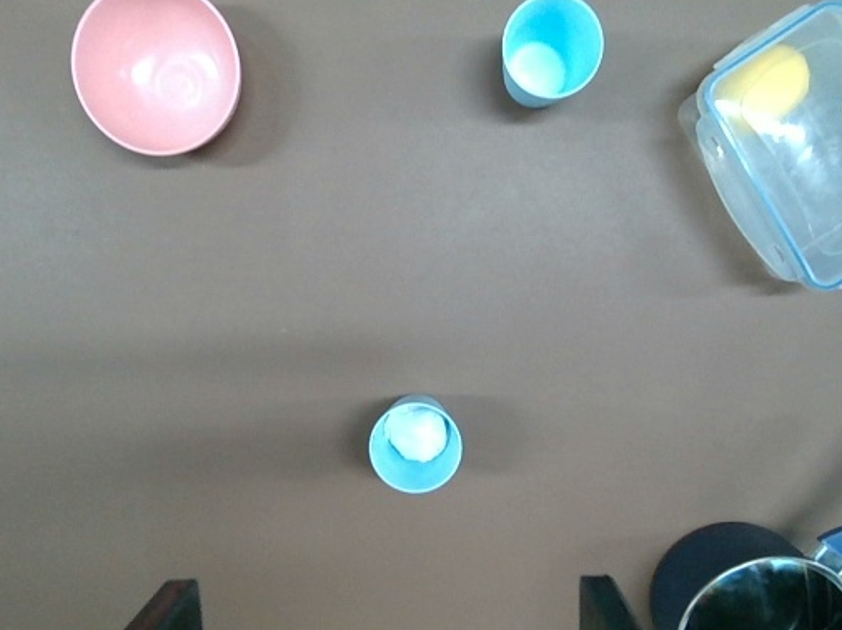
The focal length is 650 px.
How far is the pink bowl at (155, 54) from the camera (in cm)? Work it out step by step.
Real size ≈ 13.5 cm
Opposite edges: (97, 125), (215, 8)
Apparent size = √((215 - 97)² + (125 - 8)²) = 166 px
Distance from the camera = focal length × real size / apparent size = 650 × 13.5 / 166 = 52.9 cm
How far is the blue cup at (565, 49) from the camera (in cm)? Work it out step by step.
Real size ≈ 8.1 cm
Opposite edges: (503, 49), (603, 49)
Apparent size = 603 - 503 = 100 px
Distance from the camera = focal length × real size / apparent size = 650 × 8.1 / 100 = 52.6 cm
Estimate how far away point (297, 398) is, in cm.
60.4
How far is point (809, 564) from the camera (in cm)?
54.5
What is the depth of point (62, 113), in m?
0.563
